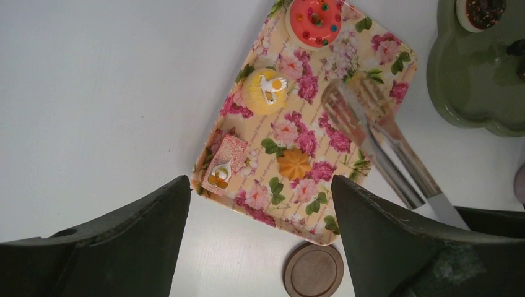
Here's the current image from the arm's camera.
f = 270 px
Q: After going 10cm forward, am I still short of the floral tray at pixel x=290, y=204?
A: no
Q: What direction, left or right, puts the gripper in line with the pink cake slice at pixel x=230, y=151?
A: Hmm, left.
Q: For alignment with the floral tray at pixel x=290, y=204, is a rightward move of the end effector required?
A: yes
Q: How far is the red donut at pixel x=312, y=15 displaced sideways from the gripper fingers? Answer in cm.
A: Approximately 5.8cm to the right.
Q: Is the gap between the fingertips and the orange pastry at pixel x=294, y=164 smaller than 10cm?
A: no
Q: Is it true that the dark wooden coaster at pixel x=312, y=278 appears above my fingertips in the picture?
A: No.
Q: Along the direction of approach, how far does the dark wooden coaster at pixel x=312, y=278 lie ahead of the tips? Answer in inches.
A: Looks like 0.6in.
